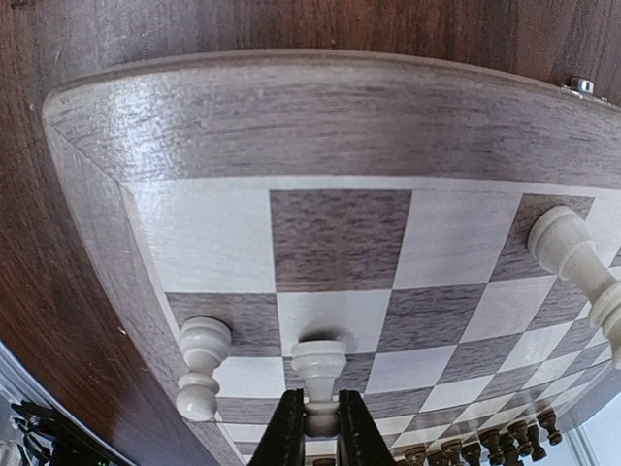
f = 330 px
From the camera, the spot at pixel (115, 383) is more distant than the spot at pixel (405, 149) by 97mm.
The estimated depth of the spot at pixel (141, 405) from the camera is 177mm.
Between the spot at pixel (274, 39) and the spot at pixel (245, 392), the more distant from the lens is the spot at pixel (245, 392).
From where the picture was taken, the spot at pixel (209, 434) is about 142mm away.
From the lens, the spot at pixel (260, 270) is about 79mm away.
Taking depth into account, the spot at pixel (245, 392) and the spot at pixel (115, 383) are 110mm apart.
